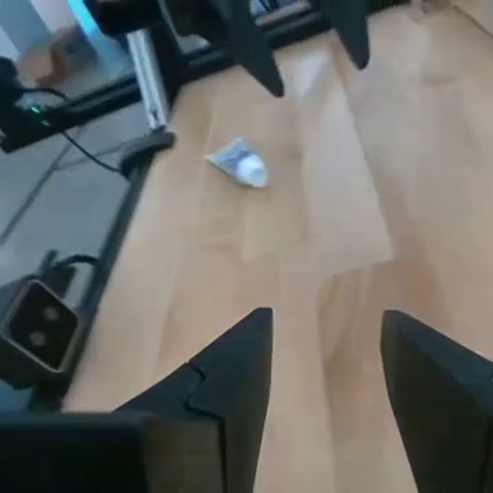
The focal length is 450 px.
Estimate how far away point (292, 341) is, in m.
0.219
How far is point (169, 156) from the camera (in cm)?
43.0
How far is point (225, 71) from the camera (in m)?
0.561
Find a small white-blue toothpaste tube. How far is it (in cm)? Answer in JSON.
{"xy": [238, 163], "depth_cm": 33.3}
